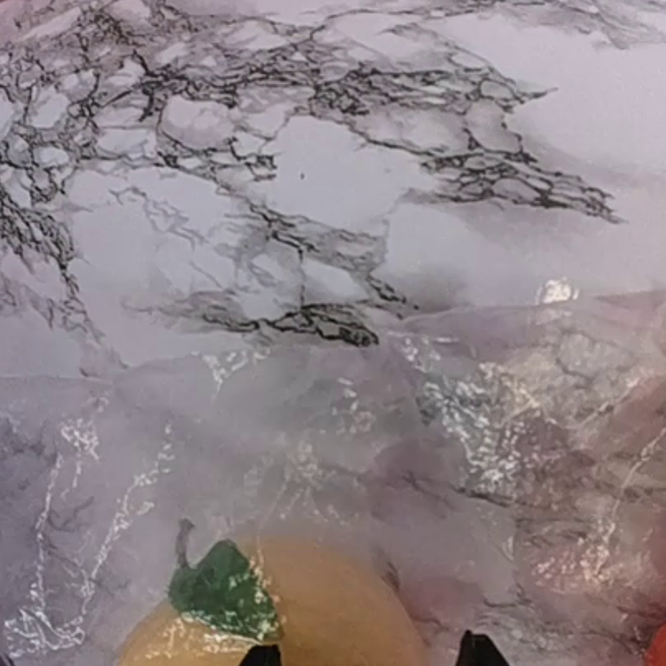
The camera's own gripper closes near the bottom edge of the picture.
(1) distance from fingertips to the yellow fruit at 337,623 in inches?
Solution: 0.5 in
